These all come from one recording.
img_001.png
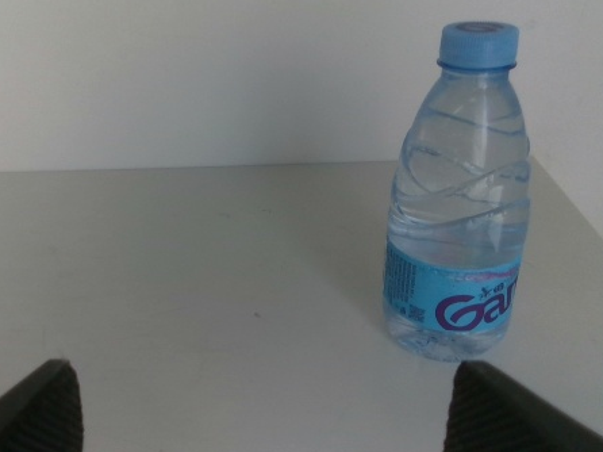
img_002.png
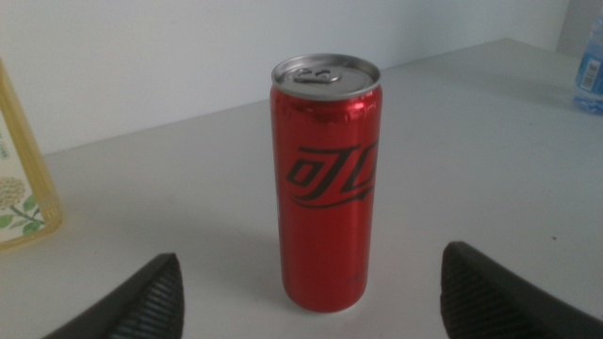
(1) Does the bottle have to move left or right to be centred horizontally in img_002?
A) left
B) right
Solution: B)
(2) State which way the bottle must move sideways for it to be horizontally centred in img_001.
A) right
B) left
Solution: B)
